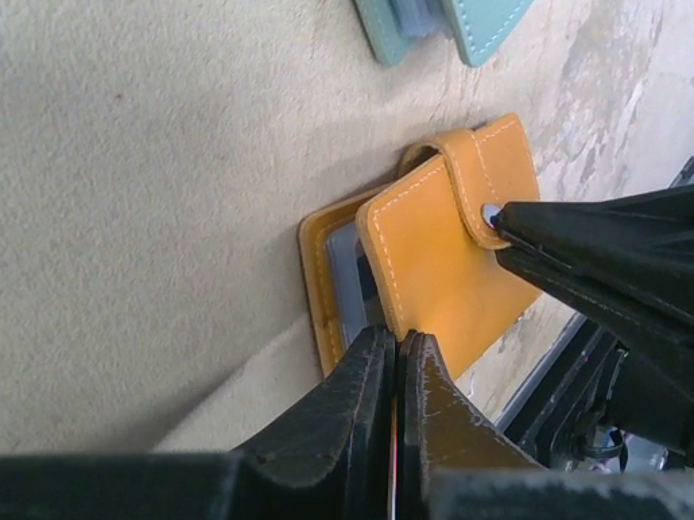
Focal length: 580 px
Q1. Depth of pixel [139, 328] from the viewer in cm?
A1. Approx. 13 centimetres.

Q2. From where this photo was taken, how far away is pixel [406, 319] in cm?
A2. Approx. 15 centimetres.

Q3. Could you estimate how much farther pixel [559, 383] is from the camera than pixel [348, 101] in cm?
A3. Approx. 19 centimetres.

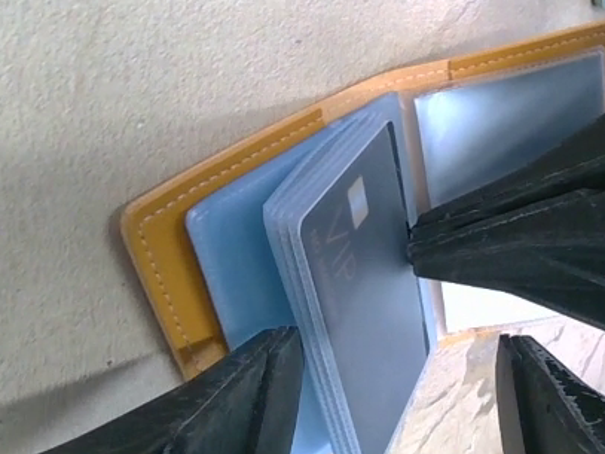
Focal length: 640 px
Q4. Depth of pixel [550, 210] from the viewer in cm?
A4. Approx. 15 centimetres.

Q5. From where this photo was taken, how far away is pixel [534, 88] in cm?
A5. Approx. 18 centimetres.

